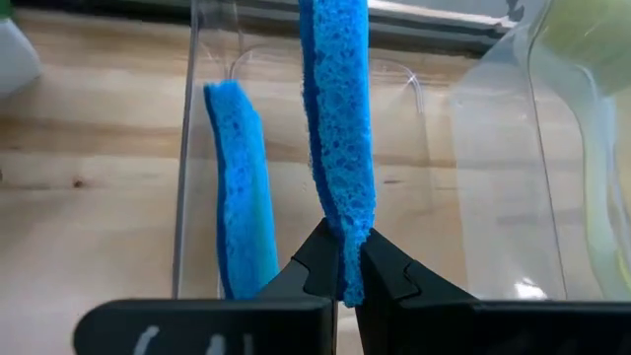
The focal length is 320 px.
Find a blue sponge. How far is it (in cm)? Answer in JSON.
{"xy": [333, 19], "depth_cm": 8.5}
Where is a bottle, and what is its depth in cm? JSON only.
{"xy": [21, 67], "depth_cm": 18.1}
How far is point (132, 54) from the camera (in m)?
0.210
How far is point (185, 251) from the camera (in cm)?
19.4
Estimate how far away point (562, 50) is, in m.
0.158
